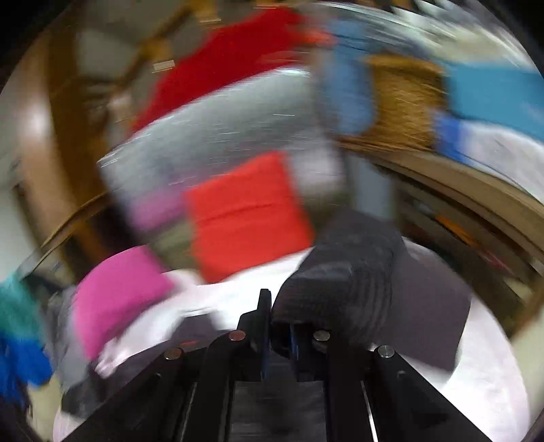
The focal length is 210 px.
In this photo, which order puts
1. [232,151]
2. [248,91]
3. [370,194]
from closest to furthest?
1. [248,91]
2. [232,151]
3. [370,194]

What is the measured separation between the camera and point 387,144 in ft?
1.240

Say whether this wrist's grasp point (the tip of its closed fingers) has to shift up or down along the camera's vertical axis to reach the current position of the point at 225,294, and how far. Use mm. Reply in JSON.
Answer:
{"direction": "down", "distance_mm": 118}

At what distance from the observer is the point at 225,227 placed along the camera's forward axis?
68.9 centimetres

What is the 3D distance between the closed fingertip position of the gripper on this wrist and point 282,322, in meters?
0.036

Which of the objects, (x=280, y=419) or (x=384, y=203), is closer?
(x=280, y=419)

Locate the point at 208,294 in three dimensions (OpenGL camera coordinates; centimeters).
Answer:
(-19.5, -16.1, -57.7)

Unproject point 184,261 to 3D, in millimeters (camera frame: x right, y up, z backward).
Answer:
(-454, -108, -969)

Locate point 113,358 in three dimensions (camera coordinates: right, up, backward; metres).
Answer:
(-0.522, -0.384, -0.439)

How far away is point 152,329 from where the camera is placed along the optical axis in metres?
0.474

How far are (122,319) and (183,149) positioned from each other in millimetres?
622

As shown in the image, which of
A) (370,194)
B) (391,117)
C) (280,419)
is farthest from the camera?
(370,194)

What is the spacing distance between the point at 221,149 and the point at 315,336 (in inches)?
29.77

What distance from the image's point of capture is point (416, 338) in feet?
0.880

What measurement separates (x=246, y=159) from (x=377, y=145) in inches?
18.79

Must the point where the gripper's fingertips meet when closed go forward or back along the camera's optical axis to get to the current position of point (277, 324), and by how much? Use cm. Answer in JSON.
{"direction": "back", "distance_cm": 3.5}

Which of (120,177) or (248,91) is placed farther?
(120,177)

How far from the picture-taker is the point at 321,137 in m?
0.671

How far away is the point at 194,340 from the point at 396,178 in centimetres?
91.9

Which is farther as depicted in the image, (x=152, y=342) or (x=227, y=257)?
(x=227, y=257)

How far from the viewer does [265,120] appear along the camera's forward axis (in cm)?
64.5

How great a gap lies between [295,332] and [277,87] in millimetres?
744

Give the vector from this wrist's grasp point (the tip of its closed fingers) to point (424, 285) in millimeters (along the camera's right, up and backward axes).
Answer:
(323, -62, -234)

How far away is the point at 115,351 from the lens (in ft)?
1.485

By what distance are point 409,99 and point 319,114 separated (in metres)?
0.415

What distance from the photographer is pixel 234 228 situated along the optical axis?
681mm

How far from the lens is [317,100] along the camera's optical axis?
594 millimetres
